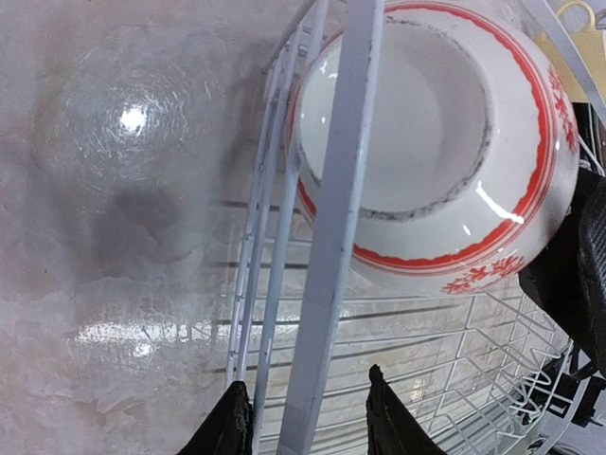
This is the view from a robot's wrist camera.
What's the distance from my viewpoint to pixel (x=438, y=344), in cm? It's roughly 26.4 cm from the lens.
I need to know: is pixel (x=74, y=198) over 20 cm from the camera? Nope.
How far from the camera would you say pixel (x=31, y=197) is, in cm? About 11.5 cm from the camera.
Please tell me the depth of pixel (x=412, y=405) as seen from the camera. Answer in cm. About 26.4 cm.
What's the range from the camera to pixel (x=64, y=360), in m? Somewhere near 0.129 m.
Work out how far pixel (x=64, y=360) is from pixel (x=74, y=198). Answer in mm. The distance is about 82 mm.
